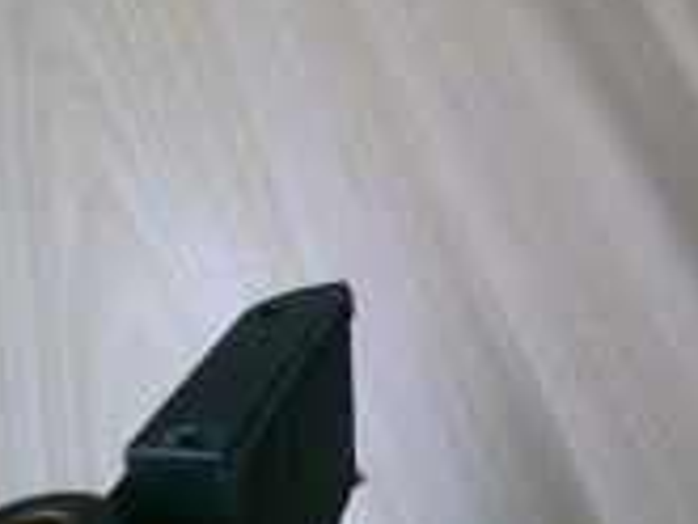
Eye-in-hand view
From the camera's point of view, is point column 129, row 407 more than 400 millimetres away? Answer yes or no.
no

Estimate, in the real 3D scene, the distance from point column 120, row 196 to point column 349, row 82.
54 millimetres

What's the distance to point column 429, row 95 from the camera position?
200 millimetres

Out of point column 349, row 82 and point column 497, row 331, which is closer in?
point column 497, row 331

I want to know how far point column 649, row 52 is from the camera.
192 millimetres

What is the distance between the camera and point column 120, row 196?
206 millimetres

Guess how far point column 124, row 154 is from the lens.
211 millimetres

